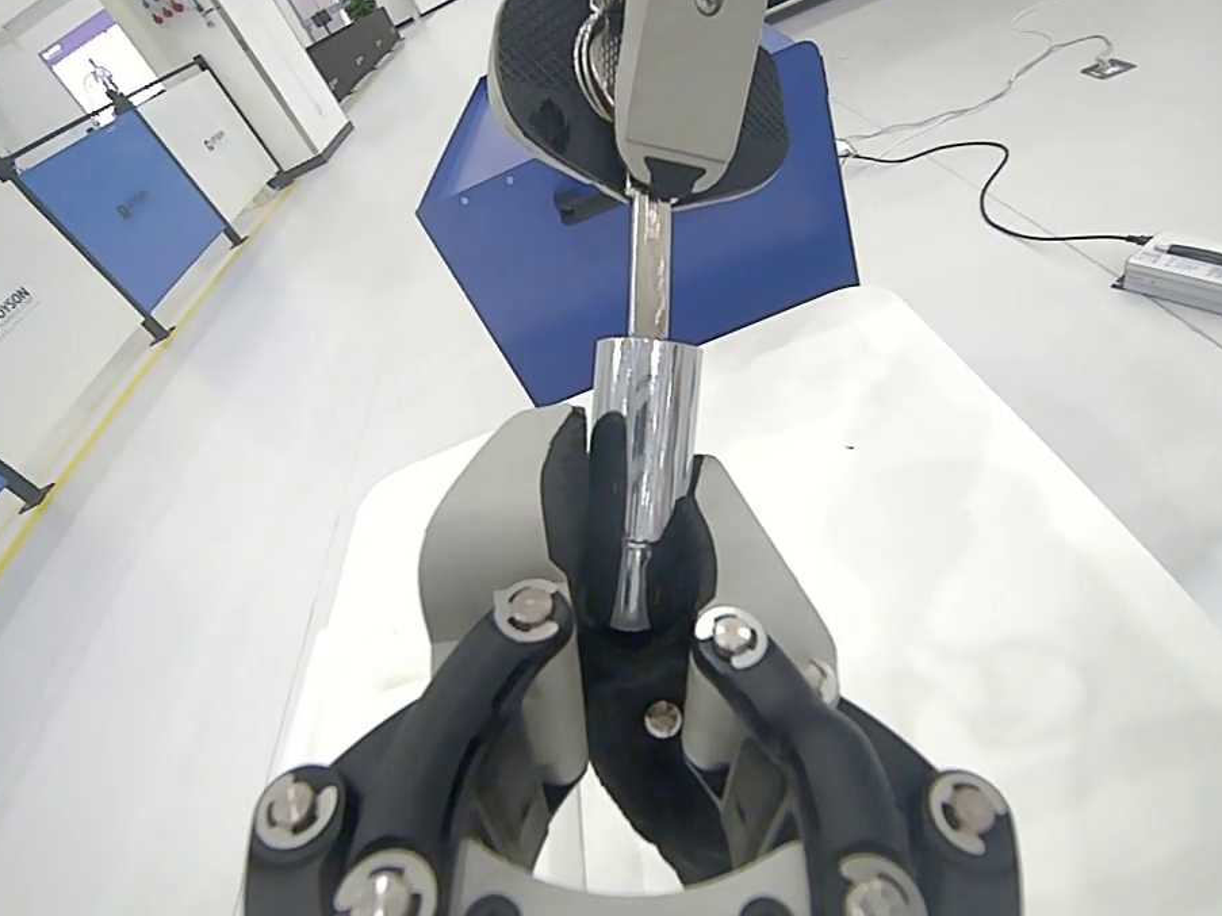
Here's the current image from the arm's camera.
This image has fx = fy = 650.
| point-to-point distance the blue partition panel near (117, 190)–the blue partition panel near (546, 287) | 467.6 centimetres |
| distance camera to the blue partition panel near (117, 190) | 381.4 centimetres |
